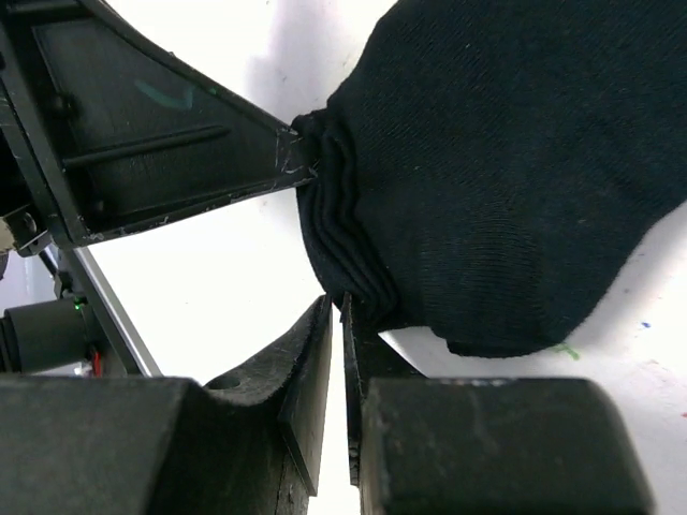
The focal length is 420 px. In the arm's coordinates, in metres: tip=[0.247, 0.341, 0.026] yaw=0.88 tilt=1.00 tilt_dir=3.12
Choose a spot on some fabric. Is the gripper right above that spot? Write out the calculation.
Fabric: at (499, 145)
Spot straight below the gripper: (338, 307)
Gap right in the picture ≈ 0.053 m
Gap up in the picture ≈ 0.053 m
Picture right, in the arm's axes = (cos(yaw), sin(yaw)) = (cos(0.88), sin(0.88)) = (0.637, 0.771)
Picture up, in the arm's axes = (-sin(yaw), cos(yaw)) = (-0.771, 0.637)
Move = gap right * picture right + gap up * picture up = 0.053 * (0.637, 0.771) + 0.053 * (-0.771, 0.637) = (-0.007, 0.075) m
Goal = tip + move = (0.247, 0.341) + (-0.007, 0.075) = (0.240, 0.416) m
Distance to move = sqrt((-0.007)^2 + 0.075^2) = 0.075 m
Lined up (within 0.02 m)? 0.075 >= 0.02, so no
